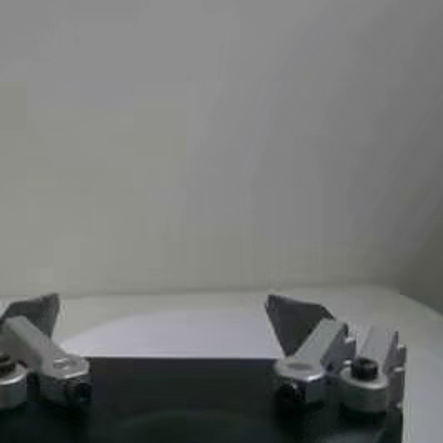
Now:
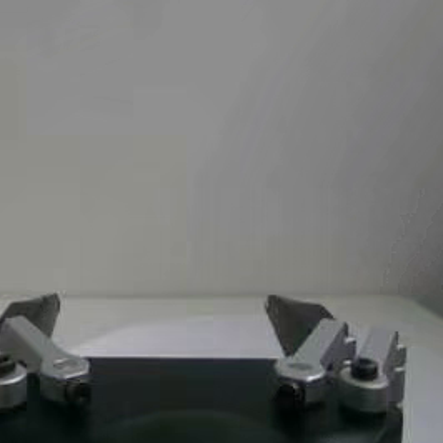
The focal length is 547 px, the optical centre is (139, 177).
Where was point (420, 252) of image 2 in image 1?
[398, 241]
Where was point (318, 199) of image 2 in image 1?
[298, 192]
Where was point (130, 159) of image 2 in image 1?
[115, 159]
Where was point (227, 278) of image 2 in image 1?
[212, 272]
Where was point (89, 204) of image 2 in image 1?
[76, 203]
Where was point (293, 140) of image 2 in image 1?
[272, 137]
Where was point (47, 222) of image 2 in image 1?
[36, 222]
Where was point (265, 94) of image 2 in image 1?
[244, 92]
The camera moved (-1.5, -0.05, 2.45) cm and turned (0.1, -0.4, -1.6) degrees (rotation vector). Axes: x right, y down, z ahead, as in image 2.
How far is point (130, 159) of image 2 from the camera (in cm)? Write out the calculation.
In image 1: (115, 159)
Lens distortion: small
Without the rotation = (115, 159) rotated by (-0.1, 0.4, 1.6) degrees = (119, 159)
Disparity in x = 119 - 130 = -11 px
Pixels from centre = 119 - 139 = -20 px
Depth = (focal length · move right - pixels from centre · move ahead) / disparity = (547 · (-1.5) - (-20) · 2.45) / (-11) = (-820.5 - (-49)) / (-11) = -771.5 / (-11) = 70.1 cm
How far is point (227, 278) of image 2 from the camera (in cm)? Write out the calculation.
In image 1: (212, 272)
Lens distortion: small
Without the rotation = (212, 272) rotated by (-0.1, 0.4, 1.6) degrees = (213, 275)
Disparity in x = 213 - 227 = -14 px
Pixels from centre = 213 - 139 = 74 px
Depth = (focal length · move right - pixels from centre · move ahead) / disparity = (547 · (-1.5) - 74 · 2.45) / (-14) = (-820.5 - 181.3) / (-14) = -1001.8 / (-14) = 71.6 cm
